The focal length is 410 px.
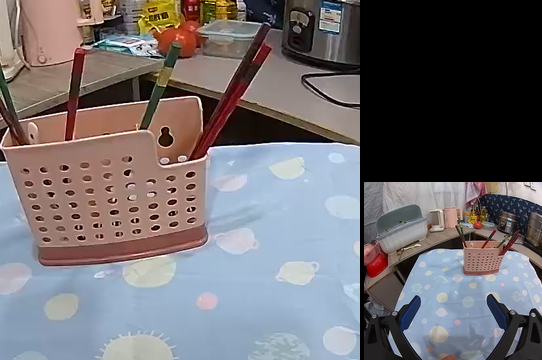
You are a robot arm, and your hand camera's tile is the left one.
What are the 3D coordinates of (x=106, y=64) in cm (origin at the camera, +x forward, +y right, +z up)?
(88.0, -16.0, 26.3)

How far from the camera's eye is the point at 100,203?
384 millimetres

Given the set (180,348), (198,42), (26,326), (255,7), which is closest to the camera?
(180,348)

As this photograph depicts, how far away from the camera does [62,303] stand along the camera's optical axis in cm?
37.5

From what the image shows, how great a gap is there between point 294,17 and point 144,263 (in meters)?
0.757

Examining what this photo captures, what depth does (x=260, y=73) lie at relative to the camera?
34.62 inches

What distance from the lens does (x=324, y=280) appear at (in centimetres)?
37.7

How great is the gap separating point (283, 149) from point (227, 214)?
16.5 cm

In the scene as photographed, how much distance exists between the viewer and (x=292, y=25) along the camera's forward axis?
3.010ft

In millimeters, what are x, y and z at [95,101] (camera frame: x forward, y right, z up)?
(890, -186, 179)

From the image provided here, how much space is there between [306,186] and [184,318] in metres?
0.250

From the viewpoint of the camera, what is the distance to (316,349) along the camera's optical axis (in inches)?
12.30

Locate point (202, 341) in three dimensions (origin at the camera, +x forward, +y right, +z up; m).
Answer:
(0.329, 0.020, -0.138)

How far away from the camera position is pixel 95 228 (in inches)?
15.76

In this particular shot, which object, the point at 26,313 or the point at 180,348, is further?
the point at 26,313

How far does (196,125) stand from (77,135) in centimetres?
12.1

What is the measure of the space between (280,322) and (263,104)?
0.468 metres

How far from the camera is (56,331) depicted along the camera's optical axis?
1.130ft

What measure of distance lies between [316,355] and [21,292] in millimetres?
294

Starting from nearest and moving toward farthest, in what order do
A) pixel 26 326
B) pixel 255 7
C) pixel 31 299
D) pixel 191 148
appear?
1. pixel 26 326
2. pixel 31 299
3. pixel 191 148
4. pixel 255 7

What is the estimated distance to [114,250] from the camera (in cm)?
41.8

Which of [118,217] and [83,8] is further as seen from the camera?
[83,8]

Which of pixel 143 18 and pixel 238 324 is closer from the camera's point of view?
pixel 238 324
